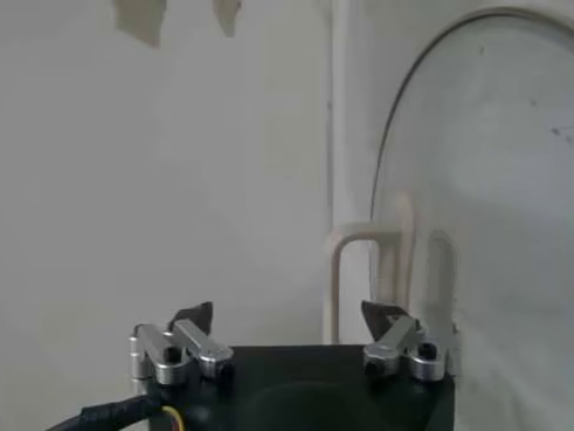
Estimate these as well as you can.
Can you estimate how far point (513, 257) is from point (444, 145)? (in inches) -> About 3.1in.
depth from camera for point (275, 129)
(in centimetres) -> About 57.9cm.
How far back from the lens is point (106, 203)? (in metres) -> About 0.587m.
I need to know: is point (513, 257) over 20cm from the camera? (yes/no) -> No.
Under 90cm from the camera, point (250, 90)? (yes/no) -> Yes.
